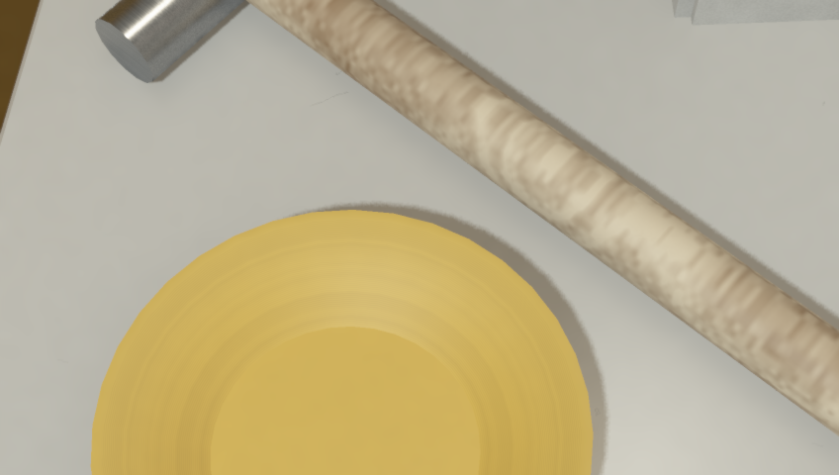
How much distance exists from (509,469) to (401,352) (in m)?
0.050

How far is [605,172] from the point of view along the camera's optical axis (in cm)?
45.1

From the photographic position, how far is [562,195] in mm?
448

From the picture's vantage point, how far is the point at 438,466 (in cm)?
42.8

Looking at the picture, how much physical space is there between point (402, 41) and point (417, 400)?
11.7 cm

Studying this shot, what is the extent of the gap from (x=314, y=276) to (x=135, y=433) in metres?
0.071

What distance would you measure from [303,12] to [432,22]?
1.93 inches

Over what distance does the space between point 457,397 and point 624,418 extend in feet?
0.165

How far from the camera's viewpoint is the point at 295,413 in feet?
1.432

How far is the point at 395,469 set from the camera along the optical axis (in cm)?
42.8

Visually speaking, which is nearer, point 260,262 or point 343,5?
point 260,262

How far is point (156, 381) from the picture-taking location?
16.94 inches

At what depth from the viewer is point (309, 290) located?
448 mm

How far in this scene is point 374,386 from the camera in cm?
44.0

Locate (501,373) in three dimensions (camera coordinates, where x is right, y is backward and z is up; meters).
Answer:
(0.024, -0.435, -0.040)

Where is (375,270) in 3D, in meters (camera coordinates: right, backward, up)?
(-0.013, -0.448, -0.010)

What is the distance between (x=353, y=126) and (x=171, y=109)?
0.061 m

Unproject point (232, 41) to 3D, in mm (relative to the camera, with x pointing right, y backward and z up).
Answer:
(-64, -504, 67)

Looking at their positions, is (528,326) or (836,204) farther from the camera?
(836,204)

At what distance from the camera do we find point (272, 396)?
0.439 meters

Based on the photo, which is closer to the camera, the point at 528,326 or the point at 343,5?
the point at 528,326
